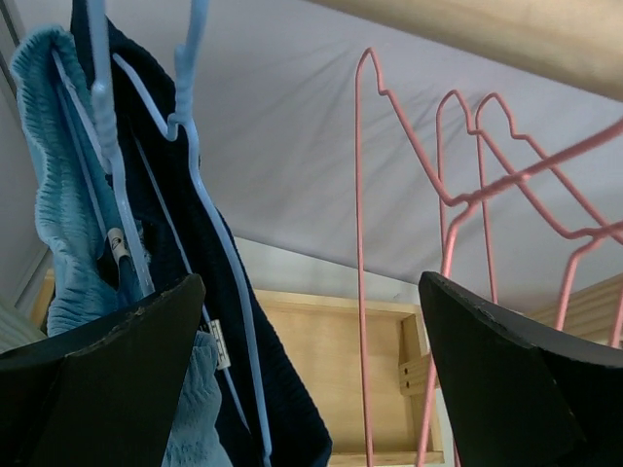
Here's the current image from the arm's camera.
distance from camera to point (428,244), in meters? Tell me briefly.

The camera sees point (428,244) at a depth of 0.624 m.

How far does point (505,129) lie from the point of view of this shot, in meters? Tell me briefly.

Along the camera's viewing axis, point (505,129) is 0.409 m out.

What's the depth of point (150,33) in this frame, in meters? Tell me briefly.

The estimated depth of point (150,33) from the camera is 0.366 m.

How far do you reckon point (73,79) is from point (583,59), in meters? Tell me briefly.

The actual distance between point (73,79) and point (583,59) is close to 0.258 m.

Which is nearer in depth, point (601,274) or point (73,79)? Tell me briefly.

In the depth comparison of point (601,274) and point (73,79), the closer one is point (73,79).

